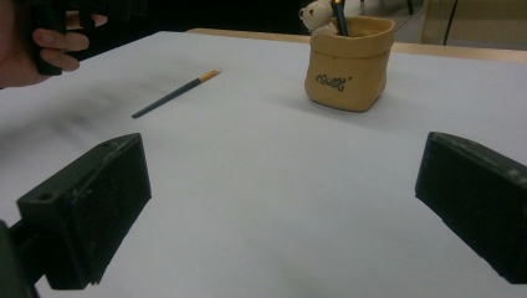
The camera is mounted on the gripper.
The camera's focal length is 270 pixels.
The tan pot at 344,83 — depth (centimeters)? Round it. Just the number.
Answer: 26
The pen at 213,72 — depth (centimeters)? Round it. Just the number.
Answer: 41
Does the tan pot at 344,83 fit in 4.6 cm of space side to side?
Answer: no
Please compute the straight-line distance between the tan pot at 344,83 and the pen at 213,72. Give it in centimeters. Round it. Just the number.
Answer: 22
